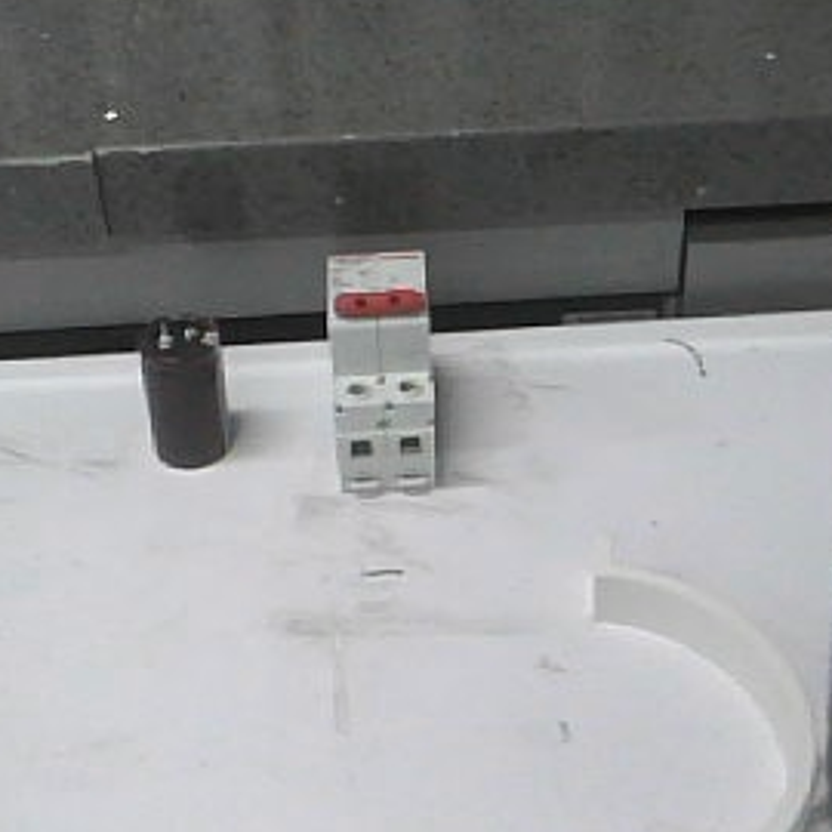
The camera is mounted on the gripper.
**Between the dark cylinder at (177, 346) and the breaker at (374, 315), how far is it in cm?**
7.3 centimetres

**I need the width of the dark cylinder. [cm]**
2.7 centimetres

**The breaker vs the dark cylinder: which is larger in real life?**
The breaker

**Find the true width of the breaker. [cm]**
3.3 centimetres

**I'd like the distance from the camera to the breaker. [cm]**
51.7 centimetres

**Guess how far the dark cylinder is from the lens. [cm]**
53.6 centimetres

